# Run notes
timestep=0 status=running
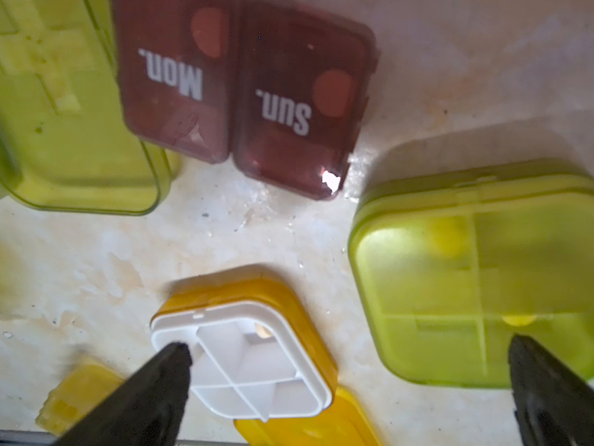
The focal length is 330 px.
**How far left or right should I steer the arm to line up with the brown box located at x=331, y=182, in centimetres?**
left: 0.4 cm

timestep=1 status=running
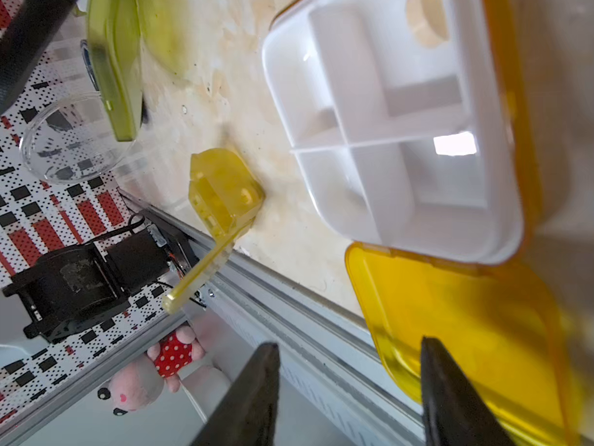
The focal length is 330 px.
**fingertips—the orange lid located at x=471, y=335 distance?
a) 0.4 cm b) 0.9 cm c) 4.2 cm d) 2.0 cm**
c

